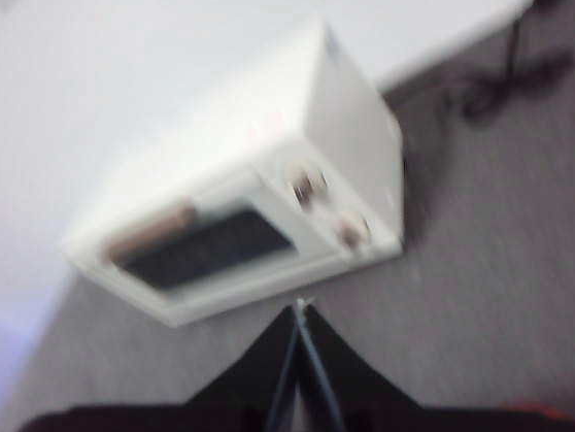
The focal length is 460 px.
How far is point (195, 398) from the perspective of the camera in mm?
83

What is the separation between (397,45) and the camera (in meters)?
0.729

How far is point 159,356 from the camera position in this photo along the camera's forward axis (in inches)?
26.54

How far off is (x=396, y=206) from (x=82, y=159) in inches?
26.71

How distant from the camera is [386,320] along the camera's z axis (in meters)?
0.456

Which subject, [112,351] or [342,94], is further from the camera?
[112,351]

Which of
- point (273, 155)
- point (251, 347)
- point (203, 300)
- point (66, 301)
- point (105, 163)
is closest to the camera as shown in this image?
point (251, 347)

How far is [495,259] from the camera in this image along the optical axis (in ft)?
1.386

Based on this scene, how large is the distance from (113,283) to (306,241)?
273 mm

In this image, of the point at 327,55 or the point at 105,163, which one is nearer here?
the point at 327,55

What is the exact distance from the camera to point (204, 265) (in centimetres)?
55.1

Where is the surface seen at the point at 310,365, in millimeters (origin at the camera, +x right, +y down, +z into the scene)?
(5, 32, 98)

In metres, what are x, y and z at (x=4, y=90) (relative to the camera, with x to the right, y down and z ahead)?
(-0.494, -0.220, 0.835)

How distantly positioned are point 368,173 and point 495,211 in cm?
13.1

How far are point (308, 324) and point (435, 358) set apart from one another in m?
0.326

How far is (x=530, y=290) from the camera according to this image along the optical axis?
1.256 feet

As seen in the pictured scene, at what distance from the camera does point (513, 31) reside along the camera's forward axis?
0.615 meters

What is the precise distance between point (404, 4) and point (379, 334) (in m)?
0.490

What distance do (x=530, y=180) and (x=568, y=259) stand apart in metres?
0.102

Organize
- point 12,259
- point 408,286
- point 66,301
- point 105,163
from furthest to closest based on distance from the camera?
point 12,259, point 66,301, point 105,163, point 408,286

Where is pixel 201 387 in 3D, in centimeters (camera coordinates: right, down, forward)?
(-10.6, 21.1, 57.1)

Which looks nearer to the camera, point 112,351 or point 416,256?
point 416,256

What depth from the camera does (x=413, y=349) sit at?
417 millimetres
